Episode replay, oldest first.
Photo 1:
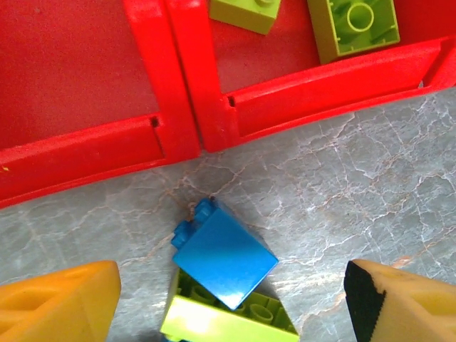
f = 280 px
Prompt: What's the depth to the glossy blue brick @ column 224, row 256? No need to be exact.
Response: 125 millimetres

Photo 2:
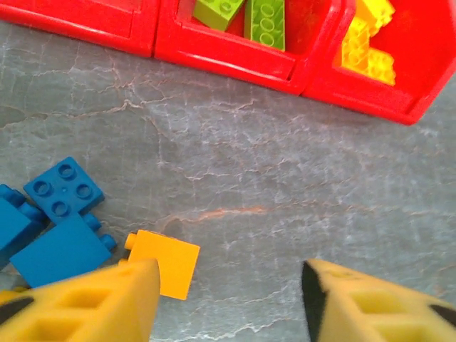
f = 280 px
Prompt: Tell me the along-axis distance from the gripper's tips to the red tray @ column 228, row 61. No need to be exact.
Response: 153 millimetres

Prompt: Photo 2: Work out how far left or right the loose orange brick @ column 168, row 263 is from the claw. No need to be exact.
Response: left by 35 millimetres

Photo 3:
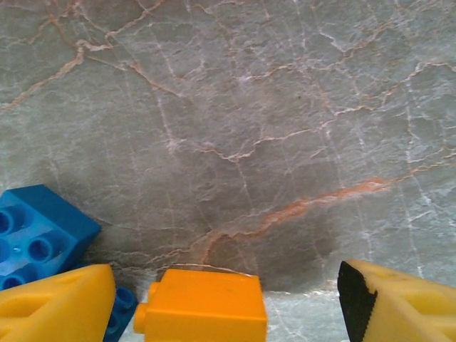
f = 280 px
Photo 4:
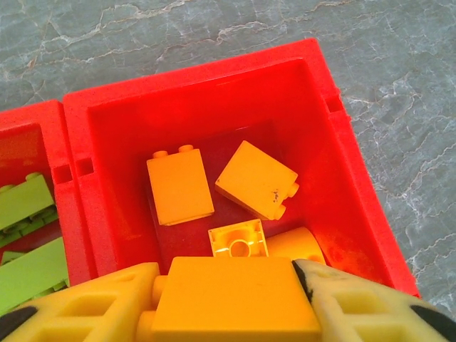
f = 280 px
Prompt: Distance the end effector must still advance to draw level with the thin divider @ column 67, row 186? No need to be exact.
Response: 29 millimetres

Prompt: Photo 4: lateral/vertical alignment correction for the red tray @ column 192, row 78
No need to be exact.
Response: left by 17 millimetres and up by 55 millimetres

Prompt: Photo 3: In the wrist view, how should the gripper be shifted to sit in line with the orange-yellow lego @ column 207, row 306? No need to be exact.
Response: left by 7 millimetres and down by 8 millimetres

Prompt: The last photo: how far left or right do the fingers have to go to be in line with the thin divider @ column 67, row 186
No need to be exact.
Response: left by 66 millimetres

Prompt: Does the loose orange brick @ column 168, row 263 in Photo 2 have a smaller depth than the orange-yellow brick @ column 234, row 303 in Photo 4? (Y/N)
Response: N

